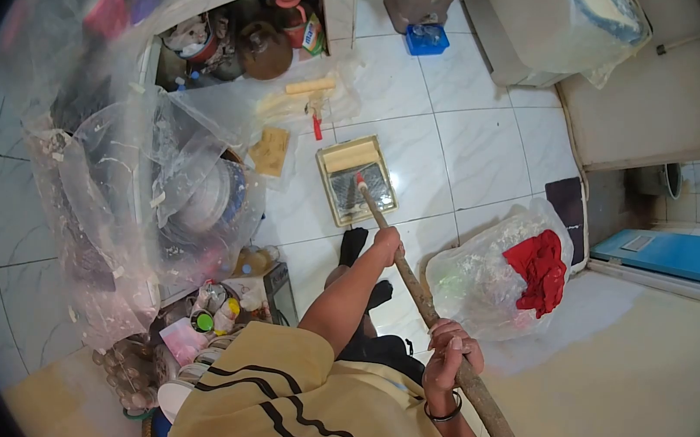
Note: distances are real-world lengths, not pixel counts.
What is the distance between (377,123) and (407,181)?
0.31m

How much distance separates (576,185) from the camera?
1.18m

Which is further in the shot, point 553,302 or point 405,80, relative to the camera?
point 405,80

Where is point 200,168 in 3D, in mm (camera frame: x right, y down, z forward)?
(-513, -164, 801)

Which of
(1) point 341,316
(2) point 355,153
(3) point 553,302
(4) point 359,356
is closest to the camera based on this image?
(1) point 341,316

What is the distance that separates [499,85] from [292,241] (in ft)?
4.40

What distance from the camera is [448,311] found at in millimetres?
961

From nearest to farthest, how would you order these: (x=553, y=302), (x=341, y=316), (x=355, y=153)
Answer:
(x=341, y=316), (x=553, y=302), (x=355, y=153)

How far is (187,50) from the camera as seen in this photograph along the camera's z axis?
752 millimetres

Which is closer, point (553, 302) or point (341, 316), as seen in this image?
point (341, 316)

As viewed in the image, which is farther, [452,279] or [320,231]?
[320,231]

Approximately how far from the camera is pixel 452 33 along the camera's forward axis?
112.9cm

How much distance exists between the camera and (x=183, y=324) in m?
0.79

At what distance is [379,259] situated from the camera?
0.50 m

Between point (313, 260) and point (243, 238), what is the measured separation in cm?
37.9

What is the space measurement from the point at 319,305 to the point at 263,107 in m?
1.08

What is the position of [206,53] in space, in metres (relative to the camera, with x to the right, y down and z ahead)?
(-0.607, -0.670, 0.834)

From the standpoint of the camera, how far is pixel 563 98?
3.576 ft

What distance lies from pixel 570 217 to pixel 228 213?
1.73 metres

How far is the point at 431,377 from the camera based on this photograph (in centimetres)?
29.0

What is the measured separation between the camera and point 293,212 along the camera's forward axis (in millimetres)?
1198

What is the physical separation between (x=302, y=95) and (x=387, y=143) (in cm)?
46.5

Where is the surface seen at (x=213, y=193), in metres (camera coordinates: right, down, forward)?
(-0.467, -0.082, 0.824)
